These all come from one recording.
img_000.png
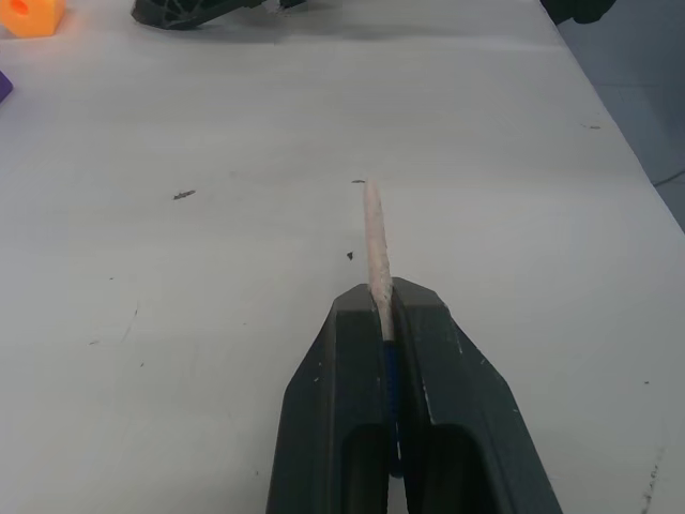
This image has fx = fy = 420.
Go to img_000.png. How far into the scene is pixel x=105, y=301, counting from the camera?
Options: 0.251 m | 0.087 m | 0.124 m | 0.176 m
0.124 m

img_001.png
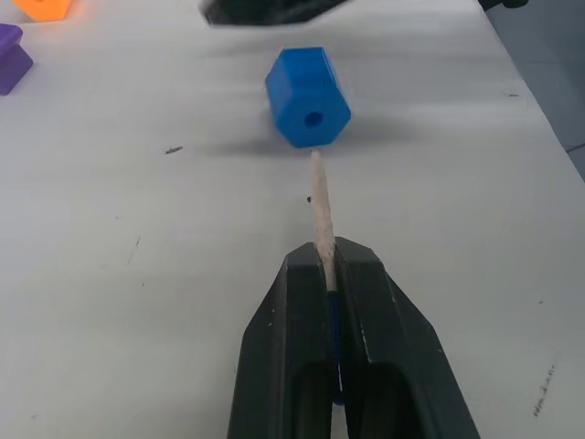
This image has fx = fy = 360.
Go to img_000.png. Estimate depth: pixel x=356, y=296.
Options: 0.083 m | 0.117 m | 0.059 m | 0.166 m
0.083 m

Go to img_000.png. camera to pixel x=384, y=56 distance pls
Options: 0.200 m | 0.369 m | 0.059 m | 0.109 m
0.200 m

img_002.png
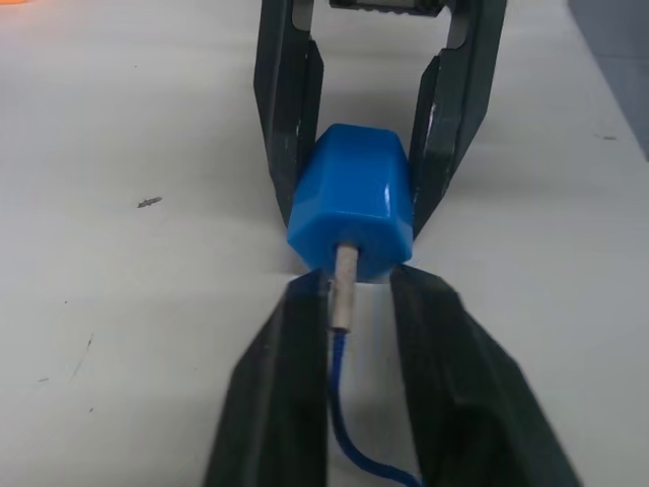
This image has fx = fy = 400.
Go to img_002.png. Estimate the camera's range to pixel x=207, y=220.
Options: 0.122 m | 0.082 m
0.122 m

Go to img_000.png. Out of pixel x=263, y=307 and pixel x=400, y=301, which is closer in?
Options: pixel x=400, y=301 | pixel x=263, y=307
pixel x=400, y=301

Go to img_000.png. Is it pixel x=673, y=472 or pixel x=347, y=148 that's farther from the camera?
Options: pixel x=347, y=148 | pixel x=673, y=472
pixel x=347, y=148

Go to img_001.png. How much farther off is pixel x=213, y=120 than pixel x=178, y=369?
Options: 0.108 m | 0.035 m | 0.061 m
0.061 m

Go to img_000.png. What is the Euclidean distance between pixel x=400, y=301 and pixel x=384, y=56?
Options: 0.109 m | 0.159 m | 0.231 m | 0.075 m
0.159 m

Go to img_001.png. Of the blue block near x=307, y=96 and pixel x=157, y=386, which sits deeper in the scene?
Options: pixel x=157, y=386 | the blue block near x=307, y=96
the blue block near x=307, y=96

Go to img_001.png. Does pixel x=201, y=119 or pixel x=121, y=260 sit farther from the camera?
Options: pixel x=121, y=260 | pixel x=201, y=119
pixel x=201, y=119

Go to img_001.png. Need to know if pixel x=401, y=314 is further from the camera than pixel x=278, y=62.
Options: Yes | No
No

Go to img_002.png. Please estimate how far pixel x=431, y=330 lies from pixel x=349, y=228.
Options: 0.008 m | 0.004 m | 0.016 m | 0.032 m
0.032 m

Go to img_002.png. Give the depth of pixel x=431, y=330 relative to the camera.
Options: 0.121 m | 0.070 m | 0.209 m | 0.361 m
0.070 m

